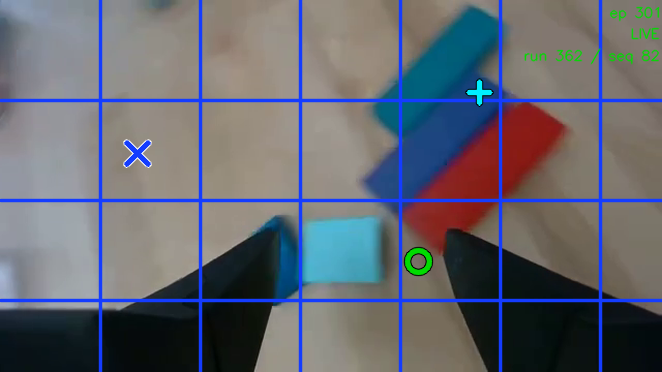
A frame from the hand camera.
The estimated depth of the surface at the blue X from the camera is 0.227 m.
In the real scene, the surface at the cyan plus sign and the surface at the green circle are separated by 0.081 m, point to point.
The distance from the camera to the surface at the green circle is 0.154 m.
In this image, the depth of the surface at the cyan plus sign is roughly 0.149 m.
